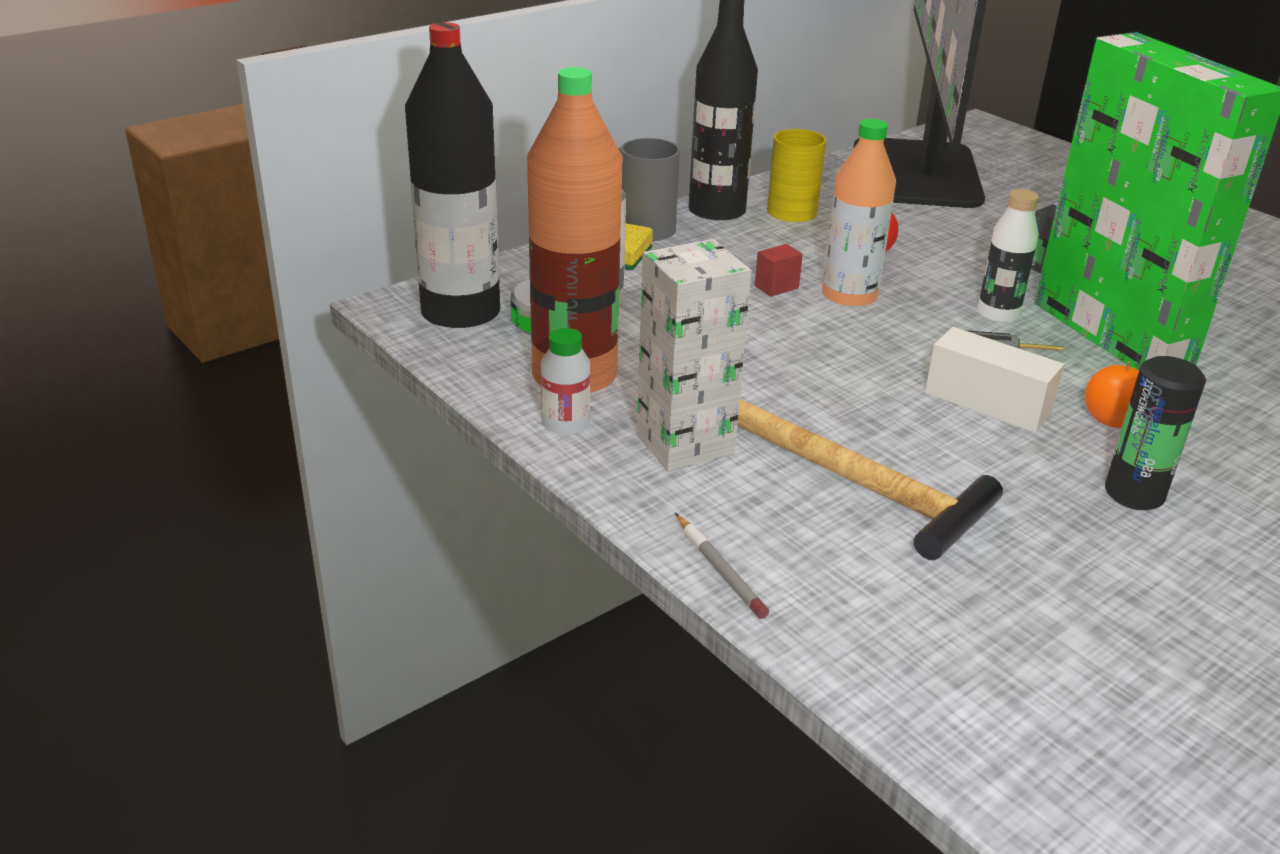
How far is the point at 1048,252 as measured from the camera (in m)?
1.381

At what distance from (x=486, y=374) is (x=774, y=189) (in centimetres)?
52.6

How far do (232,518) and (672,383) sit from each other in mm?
1536

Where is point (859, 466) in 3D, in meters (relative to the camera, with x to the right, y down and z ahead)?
(0.197, 0.035, 1.104)

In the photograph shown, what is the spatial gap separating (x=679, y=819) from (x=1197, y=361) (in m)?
0.981

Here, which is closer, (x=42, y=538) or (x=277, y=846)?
(x=277, y=846)

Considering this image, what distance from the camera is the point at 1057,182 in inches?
67.96

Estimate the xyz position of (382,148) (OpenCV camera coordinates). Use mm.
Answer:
(-306, -331, 1464)

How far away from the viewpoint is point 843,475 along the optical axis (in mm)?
1117

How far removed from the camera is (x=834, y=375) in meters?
1.276

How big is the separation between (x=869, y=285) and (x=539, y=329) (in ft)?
1.342

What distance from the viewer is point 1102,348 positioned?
133.9cm

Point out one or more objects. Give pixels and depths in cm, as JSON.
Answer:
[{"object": "block", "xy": [778, 270], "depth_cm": 140.0}, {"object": "bottle", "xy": [575, 229], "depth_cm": 113.1}]

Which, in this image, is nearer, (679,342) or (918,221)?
(679,342)

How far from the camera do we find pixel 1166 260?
1232 millimetres

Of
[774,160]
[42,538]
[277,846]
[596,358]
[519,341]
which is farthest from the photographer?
[42,538]

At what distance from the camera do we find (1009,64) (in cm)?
486.3

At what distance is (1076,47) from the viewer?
4051 mm
